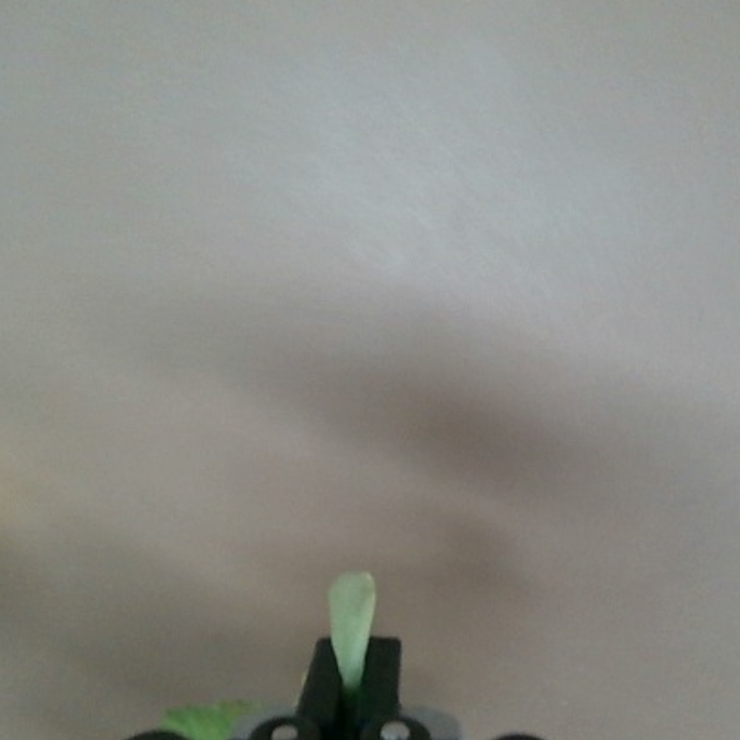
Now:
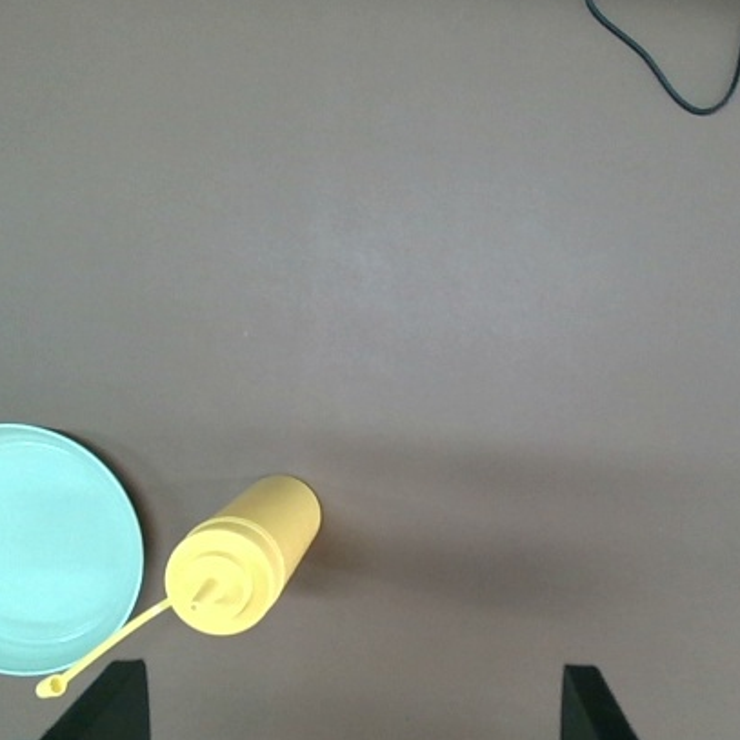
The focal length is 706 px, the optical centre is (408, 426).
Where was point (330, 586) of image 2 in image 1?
out of view
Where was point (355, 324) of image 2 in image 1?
[97, 162]
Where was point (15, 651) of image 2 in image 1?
out of view
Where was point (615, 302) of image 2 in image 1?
[610, 270]
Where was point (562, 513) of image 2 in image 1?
[394, 626]
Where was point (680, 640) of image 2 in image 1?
out of view
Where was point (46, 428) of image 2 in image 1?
out of view
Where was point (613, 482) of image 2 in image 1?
[501, 601]
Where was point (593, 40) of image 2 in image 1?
out of view
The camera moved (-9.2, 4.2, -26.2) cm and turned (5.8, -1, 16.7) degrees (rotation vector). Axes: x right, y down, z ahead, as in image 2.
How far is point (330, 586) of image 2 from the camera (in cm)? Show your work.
In image 1: out of view, so can't triangulate
Depth ≈ 55.5 cm
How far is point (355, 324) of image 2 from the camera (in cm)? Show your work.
In image 1: (97, 162)
Lens distortion: small
With the camera's turn undone = (97, 162) rotated by (-5.8, 1, -16.7) degrees = (69, 336)
Disparity in x = 69 - 355 = -286 px
Pixels from centre = 69 - 408 = -339 px
Depth = (focal length * move right - pixels from centre * move ahead) / disparity = (706 * (-9.2) - (-339) * (-26.2)) / (-286) = (-6495.2 - 8881.8) / (-286) = -15377 / (-286) = 53.8 cm
